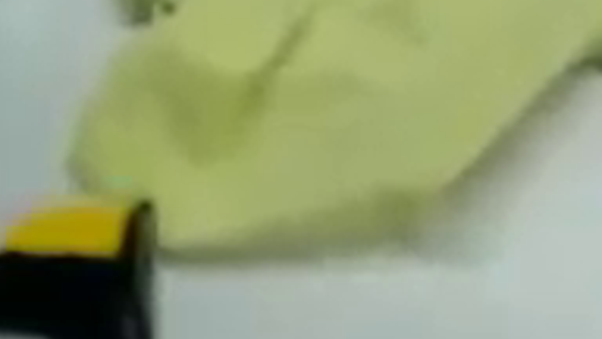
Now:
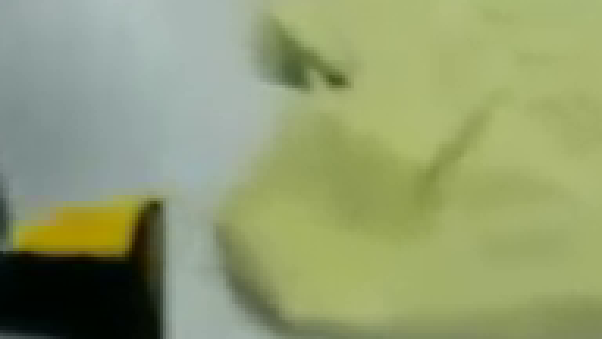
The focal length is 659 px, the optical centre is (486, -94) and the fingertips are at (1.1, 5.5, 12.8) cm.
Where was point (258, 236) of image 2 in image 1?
[105, 167]
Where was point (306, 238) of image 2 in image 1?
[148, 163]
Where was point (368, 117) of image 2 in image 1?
[195, 40]
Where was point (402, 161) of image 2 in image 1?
[226, 76]
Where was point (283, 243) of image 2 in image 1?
[128, 170]
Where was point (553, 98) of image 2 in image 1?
out of view
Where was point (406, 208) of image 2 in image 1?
[232, 122]
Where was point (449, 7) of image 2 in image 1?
out of view
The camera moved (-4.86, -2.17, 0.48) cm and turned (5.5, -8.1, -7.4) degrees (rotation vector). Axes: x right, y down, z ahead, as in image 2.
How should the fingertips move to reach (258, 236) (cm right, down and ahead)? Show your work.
Match in image 1: (105, 167)
Lens distortion: too large to triangulate
Depth ≈ 23.6 cm
Right of the camera ≈ -9.4 cm
Down from the camera ≈ 13.6 cm
Offset = (right, down, depth) - fingertips = (-9.4, 13.6, 23.6) - (1.1, 5.5, 12.8) = (-10.5, 8.1, 10.8) cm
Would the fingertips close on that exact spot? no
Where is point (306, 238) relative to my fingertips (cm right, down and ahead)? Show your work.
Match in image 1: (148, 163)
Lens distortion: too large to triangulate
Depth ≈ 23.8 cm
Right of the camera ≈ -7.3 cm
Down from the camera ≈ 13.6 cm
Offset = (right, down, depth) - fingertips = (-7.3, 13.6, 23.8) - (1.1, 5.5, 12.8) = (-8.4, 8.1, 11.0) cm
Would the fingertips close on that exact spot? no
